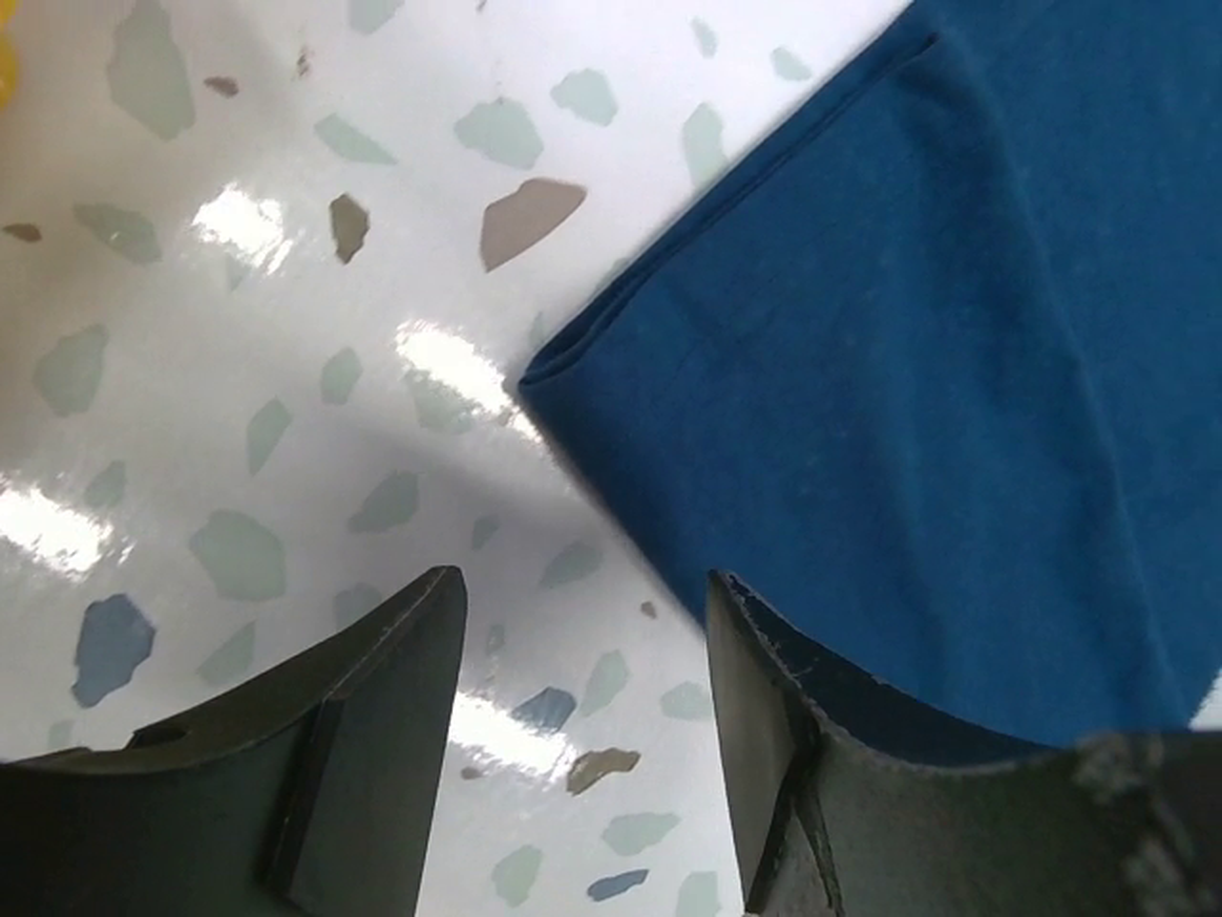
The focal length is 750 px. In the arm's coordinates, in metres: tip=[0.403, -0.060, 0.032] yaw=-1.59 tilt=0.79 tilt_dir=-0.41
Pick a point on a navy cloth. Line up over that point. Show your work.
Navy cloth: at (902, 386)
Spot straight below the gripper: (549, 560)
Error right in the image ~ 0.098 m
Error up in the image ~ 0.039 m
Image right, in the arm's axes = (cos(yaw), sin(yaw)) = (cos(-1.59), sin(-1.59)) = (-0.019, -1.000)
Image up, in the arm's axes = (-sin(yaw), cos(yaw)) = (1.000, -0.019)
Move = error right * image right + error up * image up = 0.098 * (-0.019, -1.000) + 0.039 * (1.000, -0.019) = (0.037, -0.099) m
Goal = tip + move = (0.403, -0.060) + (0.037, -0.099) = (0.440, -0.159) m
Distance to move = sqrt(0.037**2 + (-0.099)**2) = 0.106 m
Lined up to begin with (within 0.02 m)? 0.106 >= 0.02, so no
